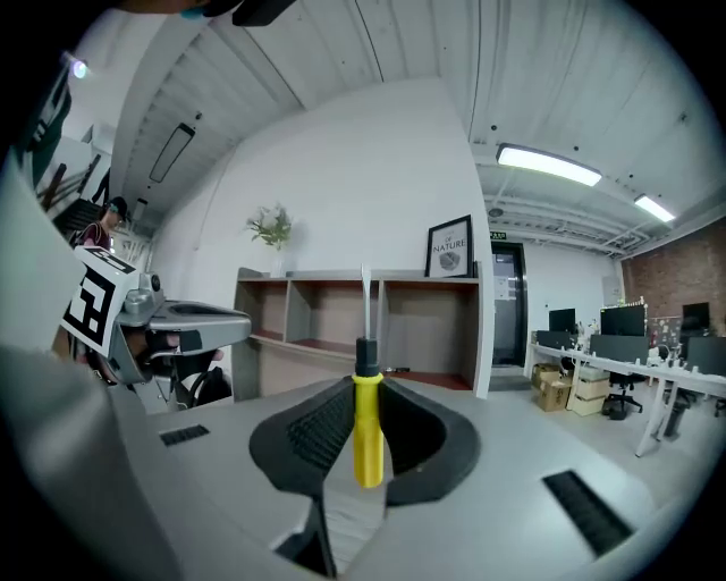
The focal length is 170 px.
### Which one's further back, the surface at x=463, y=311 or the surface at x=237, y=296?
surface at x=237, y=296

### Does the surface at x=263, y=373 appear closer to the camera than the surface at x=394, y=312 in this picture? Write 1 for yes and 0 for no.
0

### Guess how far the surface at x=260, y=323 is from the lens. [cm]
85

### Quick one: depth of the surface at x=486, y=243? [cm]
58

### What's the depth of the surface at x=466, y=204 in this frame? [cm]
62

